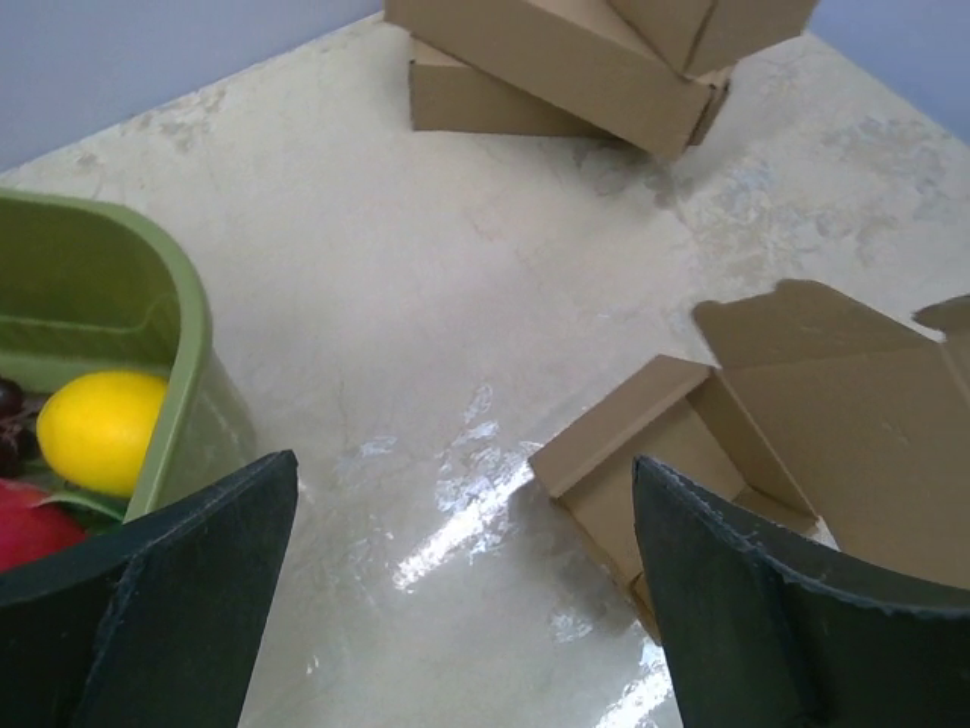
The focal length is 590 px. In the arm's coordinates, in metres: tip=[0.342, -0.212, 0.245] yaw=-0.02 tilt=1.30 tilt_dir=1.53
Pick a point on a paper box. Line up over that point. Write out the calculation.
Paper box: pixel (829, 420)
Spot straight below the gripper: (453, 578)
Error right in the image ≈ 0.165 m
Error up in the image ≈ 0.050 m
Image right, in the arm's axes = (cos(yaw), sin(yaw)) = (cos(-0.02), sin(-0.02)) = (1.000, -0.020)
Image up, in the arm's axes = (-sin(yaw), cos(yaw)) = (0.020, 1.000)
Move = error right · image right + error up · image up = 0.165 · (1.000, -0.020) + 0.050 · (0.020, 1.000) = (0.166, 0.047) m
Target = tip + move = (0.342, -0.212) + (0.166, 0.047) = (0.508, -0.165) m
Distance to move = √(0.166² + 0.047²) = 0.173 m
Lined up to begin with (within 0.02 m)? 0.173 ≥ 0.02, so no
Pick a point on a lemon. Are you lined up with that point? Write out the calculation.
Lemon: pixel (96, 425)
Spot straight below the gripper: (453, 578)
Error right in the image ≈ -0.181 m
Error up in the image ≈ 0.060 m
Image right, in the arm's axes = (cos(yaw), sin(yaw)) = (cos(-0.02), sin(-0.02)) = (1.000, -0.020)
Image up, in the arm's axes = (-sin(yaw), cos(yaw)) = (0.020, 1.000)
Move = error right · image right + error up · image up = -0.181 · (1.000, -0.020) + 0.060 · (0.020, 1.000) = (-0.180, 0.064) m
Target = tip + move = (0.342, -0.212) + (-0.180, 0.064) = (0.162, -0.148) m
Distance to move = √((-0.180)² + 0.064²) = 0.191 m
Lined up (within 0.02 m)? 0.191 ≥ 0.02, so no
